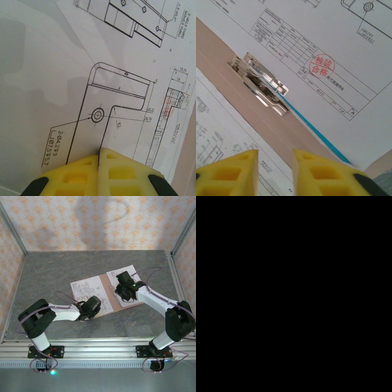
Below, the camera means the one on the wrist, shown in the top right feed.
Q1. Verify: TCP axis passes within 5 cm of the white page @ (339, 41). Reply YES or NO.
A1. NO

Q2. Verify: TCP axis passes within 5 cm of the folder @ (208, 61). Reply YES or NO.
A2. NO

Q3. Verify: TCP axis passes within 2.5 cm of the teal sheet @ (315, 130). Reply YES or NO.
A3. NO

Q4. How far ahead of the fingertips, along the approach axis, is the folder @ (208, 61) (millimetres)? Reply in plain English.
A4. Depth-wise, along the approach, the folder @ (208, 61) lies in front of the fingers by 152 mm.

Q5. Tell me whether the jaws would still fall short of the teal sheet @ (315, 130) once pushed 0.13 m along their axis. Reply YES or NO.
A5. NO

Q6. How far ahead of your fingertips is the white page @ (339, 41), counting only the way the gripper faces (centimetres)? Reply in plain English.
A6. The gripper's remaining advance to be level with the white page @ (339, 41) is 9.3 cm.

